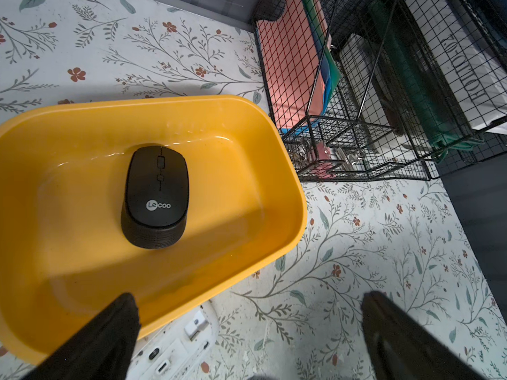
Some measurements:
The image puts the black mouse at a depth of 206 millimetres.
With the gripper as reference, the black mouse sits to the left.
